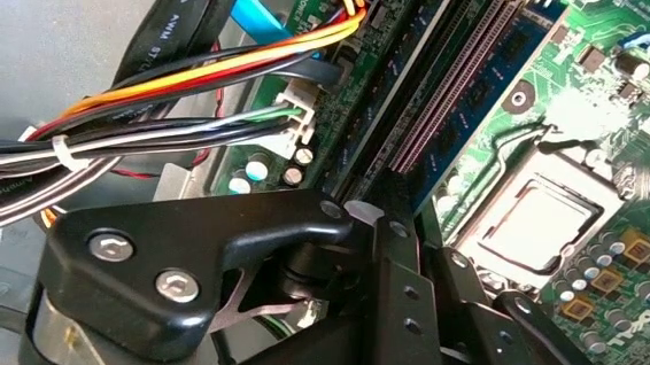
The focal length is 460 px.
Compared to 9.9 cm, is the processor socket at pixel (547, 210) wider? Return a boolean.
False
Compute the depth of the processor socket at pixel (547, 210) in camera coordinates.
Around 6.9 in
